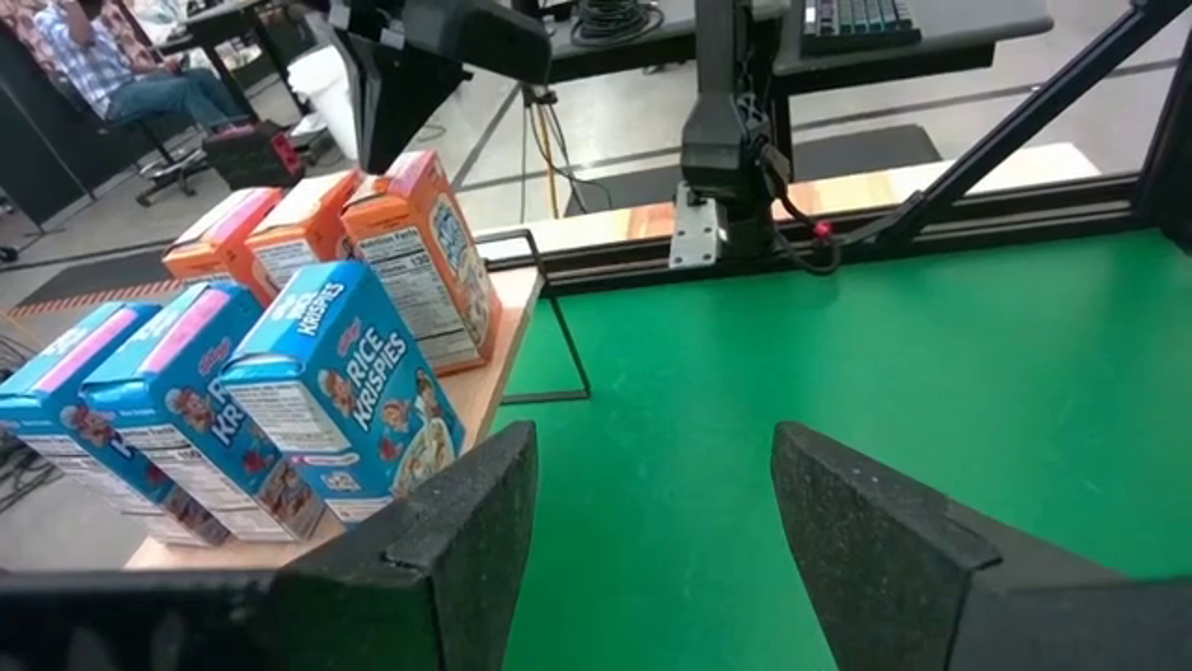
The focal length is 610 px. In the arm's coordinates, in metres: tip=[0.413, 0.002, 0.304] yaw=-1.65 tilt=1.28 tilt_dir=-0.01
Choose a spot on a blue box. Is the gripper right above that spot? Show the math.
Blue box: pixel (155, 388)
Where the gripper would land: below the picture
Error right in the picture ≈ -0.211 m
Error up in the picture ≈ 0.112 m
Picture right, in the arm's axes = (cos(yaw), sin(yaw)) = (cos(-1.65), sin(-1.65)) = (-0.079, -0.997)
Picture up, in the arm's axes = (-sin(yaw), cos(yaw)) = (0.997, -0.079)
Move = error right × picture right + error up × picture up = -0.211 × (-0.079, -0.997) + 0.112 × (0.997, -0.079) = (0.128, 0.202) m
New position = tip + move = (0.413, 0.002) + (0.128, 0.202) = (0.541, 0.204) m
Distance to move = √(0.128² + 0.202²) = 0.239 m
Lined up (within 0.02 m)? 0.239 ≥ 0.02, so no
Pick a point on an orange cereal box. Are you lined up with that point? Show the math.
Orange cereal box: pixel (300, 239)
Where the gripper would land: below the picture
Error right in the picture ≈ -0.190 m
Error up in the picture ≈ 0.225 m
Picture right, in the arm's axes = (cos(yaw), sin(yaw)) = (cos(-1.65), sin(-1.65)) = (-0.079, -0.997)
Picture up, in the arm's axes = (-sin(yaw), cos(yaw)) = (0.997, -0.079)
Move = error right × picture right + error up × picture up = -0.190 × (-0.079, -0.997) + 0.225 × (0.997, -0.079) = (0.239, 0.172) m
New position = tip + move = (0.413, 0.002) + (0.239, 0.172) = (0.652, 0.174) m
Distance to move = √(0.239² + 0.172²) = 0.294 m
Lined up (within 0.02 m)? 0.294 ≥ 0.02, so no
